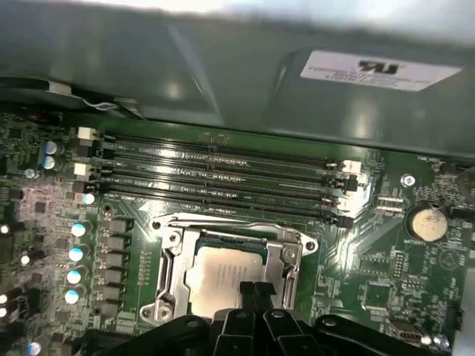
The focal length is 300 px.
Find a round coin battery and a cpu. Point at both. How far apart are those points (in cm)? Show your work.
Round coin battery: pixel (428, 221), depth ≈ 17.2 cm
Cpu: pixel (221, 279), depth ≈ 17.6 cm
Gap across the image ≈ 12.7 cm
Depth gap = 17.6 - 17.2 = 0.4 cm
Straight-line distance = √(gap across the image² + depth gap²) = √(12.7² + 0.4²) = 12.7 cm
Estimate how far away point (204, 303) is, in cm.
17.7
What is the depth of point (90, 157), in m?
0.169
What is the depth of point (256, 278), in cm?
17.6
